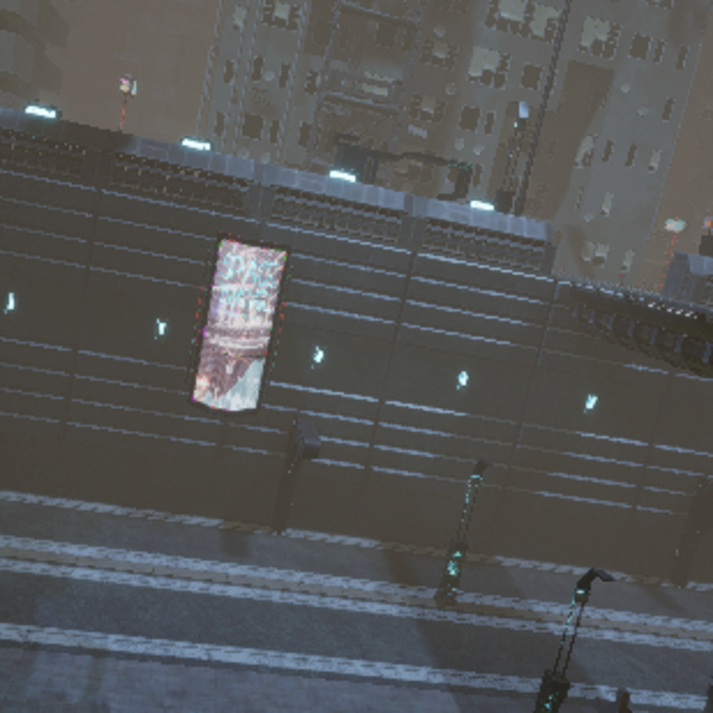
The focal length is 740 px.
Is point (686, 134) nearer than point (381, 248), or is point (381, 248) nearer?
point (381, 248)

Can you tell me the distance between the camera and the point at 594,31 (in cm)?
4263

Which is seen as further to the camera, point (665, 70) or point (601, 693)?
point (665, 70)

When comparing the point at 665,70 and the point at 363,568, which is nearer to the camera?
the point at 363,568

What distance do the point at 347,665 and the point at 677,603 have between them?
1669 centimetres

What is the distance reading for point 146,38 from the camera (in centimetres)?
6754

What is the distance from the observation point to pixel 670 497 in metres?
33.1

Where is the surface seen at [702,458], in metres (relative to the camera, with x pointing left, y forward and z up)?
(-14.80, 32.97, -4.34)

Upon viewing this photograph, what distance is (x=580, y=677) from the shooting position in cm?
2420

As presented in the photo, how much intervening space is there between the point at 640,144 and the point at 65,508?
3733 cm

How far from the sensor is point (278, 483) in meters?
29.8

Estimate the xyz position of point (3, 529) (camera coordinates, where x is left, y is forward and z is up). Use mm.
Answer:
(12198, 24813, -5937)

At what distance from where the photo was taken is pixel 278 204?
2759 cm

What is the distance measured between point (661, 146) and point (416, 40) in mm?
16734

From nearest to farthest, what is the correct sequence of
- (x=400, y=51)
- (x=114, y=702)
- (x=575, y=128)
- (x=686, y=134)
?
1. (x=114, y=702)
2. (x=400, y=51)
3. (x=575, y=128)
4. (x=686, y=134)

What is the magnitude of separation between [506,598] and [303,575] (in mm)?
7862

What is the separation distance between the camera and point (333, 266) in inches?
1108

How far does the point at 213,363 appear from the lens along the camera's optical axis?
92.8 ft

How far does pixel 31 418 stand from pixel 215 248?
952cm

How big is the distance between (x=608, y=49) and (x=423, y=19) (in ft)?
37.9

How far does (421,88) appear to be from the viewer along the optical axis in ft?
136

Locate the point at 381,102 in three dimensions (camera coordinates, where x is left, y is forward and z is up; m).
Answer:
(-1.26, 39.78, 13.76)

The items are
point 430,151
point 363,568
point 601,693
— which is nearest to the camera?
point 601,693
